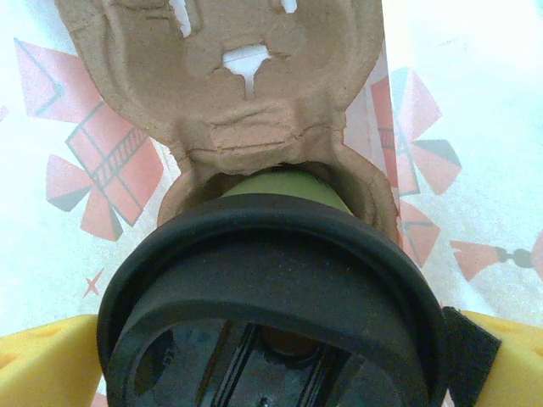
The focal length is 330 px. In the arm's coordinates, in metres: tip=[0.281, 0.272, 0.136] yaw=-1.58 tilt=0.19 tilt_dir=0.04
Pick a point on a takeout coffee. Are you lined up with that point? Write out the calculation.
Takeout coffee: at (271, 280)
Where the gripper would land: (272, 330)
Error right in the picture ~ 0.000 m
Error up in the picture ~ 0.025 m
Picture right, in the arm's axes = (cos(yaw), sin(yaw)) = (cos(-1.58), sin(-1.58)) = (-0.009, -1.000)
Picture up, in the arm's axes = (-sin(yaw), cos(yaw)) = (1.000, -0.009)
Move = error right * picture right + error up * picture up = 0.000 * (-0.009, -1.000) + 0.025 * (1.000, -0.009) = (0.025, 0.000) m
Target = tip + move = (0.281, 0.272) + (0.025, 0.000) = (0.306, 0.272) m
Length of the move = sqrt(0.025**2 + 0.000**2) = 0.025 m
Lined up (within 0.02 m)? 0.025 >= 0.02, so no
